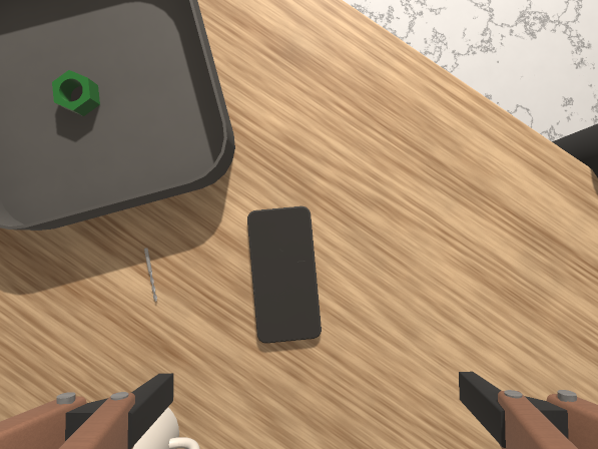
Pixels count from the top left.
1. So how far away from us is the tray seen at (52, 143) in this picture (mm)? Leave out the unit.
447
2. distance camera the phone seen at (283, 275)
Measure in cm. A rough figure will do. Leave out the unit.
43
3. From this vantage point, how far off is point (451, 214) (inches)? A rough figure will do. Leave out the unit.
17
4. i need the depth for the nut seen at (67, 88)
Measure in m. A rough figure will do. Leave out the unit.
0.44
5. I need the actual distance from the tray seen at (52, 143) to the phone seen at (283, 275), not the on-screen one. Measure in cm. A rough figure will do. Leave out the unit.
30
